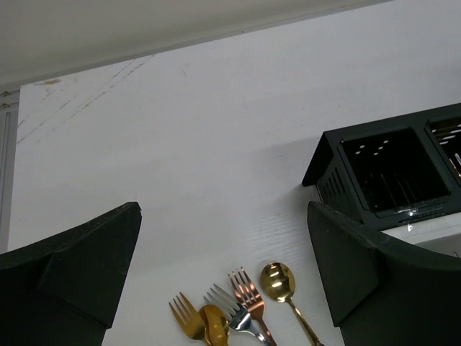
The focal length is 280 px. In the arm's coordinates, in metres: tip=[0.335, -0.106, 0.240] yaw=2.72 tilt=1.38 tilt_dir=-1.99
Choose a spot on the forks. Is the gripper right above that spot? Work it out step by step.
Forks: at (249, 296)
Going straight down, the gripper lands at: (236, 275)
Gap right in the image ≈ 0.014 m
Gap up in the image ≈ -0.024 m
Image right, in the arm's axes = (cos(yaw), sin(yaw)) = (cos(2.72), sin(2.72)) = (-0.912, 0.409)
Image up, in the arm's axes = (-sin(yaw), cos(yaw)) = (-0.409, -0.912)
Move = gap right × image right + gap up × image up = 0.014 × (-0.912, 0.409) + (-0.024) × (-0.409, -0.912) = (-0.003, 0.028) m
Target = tip + move = (0.335, -0.106) + (-0.003, 0.028) = (0.332, -0.078) m
Distance to move = √((-0.003)² + 0.028²) = 0.028 m
Lined up (within 0.02 m)? 0.028 ≥ 0.02, so no
